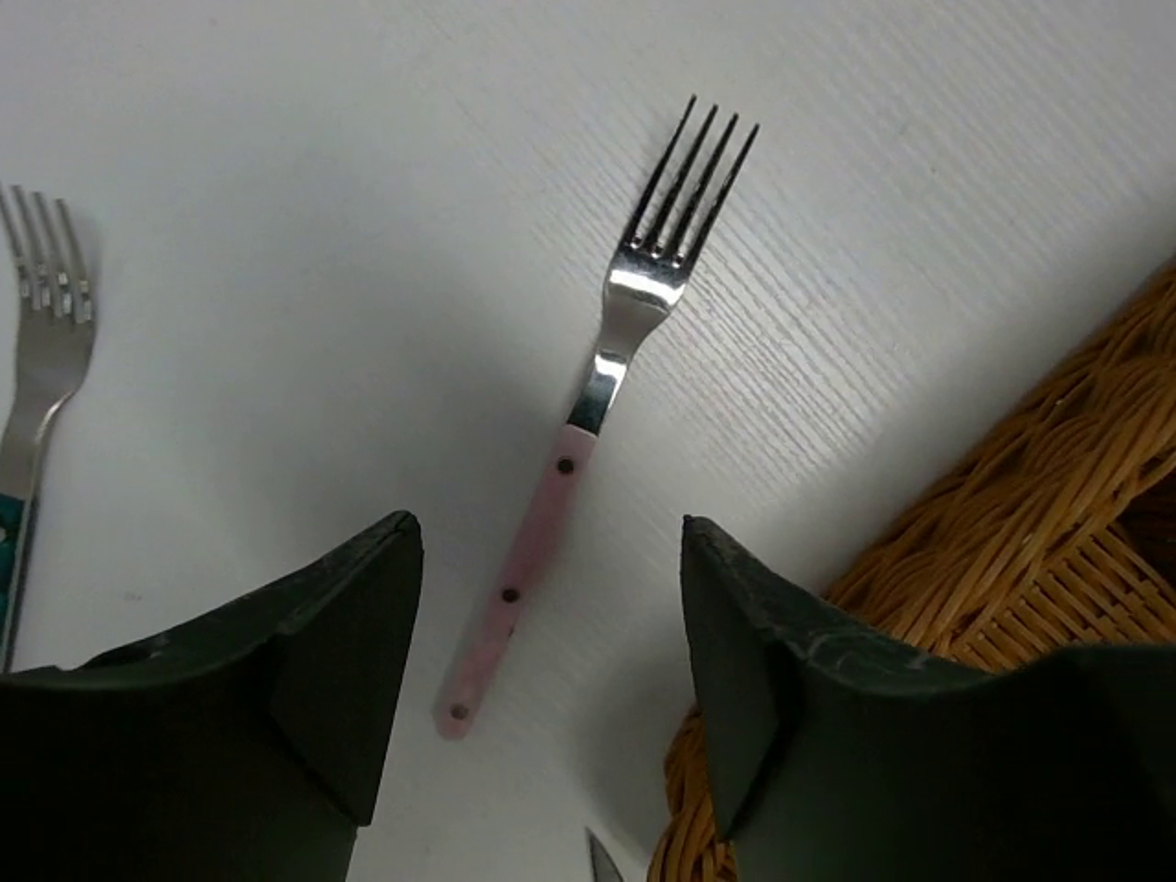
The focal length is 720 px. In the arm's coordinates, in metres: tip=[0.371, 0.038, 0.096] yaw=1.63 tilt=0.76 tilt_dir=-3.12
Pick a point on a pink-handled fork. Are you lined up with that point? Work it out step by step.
Pink-handled fork: at (588, 441)
Spot straight below the gripper: (550, 467)
Error right in the picture ≈ 0.012 m
Error up in the picture ≈ 0.008 m
Picture right, in the arm's axes = (cos(yaw), sin(yaw)) = (cos(1.63), sin(1.63)) = (-0.059, 0.998)
Picture up, in the arm's axes = (-sin(yaw), cos(yaw)) = (-0.998, -0.059)
Move = error right * picture right + error up * picture up = 0.012 * (-0.059, 0.998) + 0.008 * (-0.998, -0.059) = (-0.009, 0.012) m
Goal = tip + move = (0.371, 0.038) + (-0.009, 0.012) = (0.362, 0.050) m
Length of the move = sqrt((-0.009)^2 + 0.012^2) = 0.015 m
Lined up (within 0.02 m)? 0.015 < 0.02, so yes
